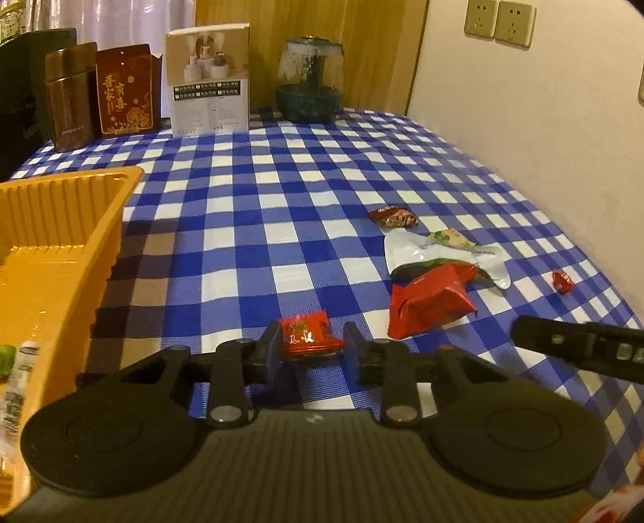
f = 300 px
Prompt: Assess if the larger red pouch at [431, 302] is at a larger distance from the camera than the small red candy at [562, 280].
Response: Nope.

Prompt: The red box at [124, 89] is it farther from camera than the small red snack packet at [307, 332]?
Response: Yep.

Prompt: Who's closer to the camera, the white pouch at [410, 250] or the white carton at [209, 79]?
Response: the white pouch

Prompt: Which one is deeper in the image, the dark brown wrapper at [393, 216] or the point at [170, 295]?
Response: Looks like the dark brown wrapper at [393, 216].

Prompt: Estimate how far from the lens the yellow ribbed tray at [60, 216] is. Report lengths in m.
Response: Around 0.206 m.

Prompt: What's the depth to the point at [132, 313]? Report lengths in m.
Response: That's 0.183 m.

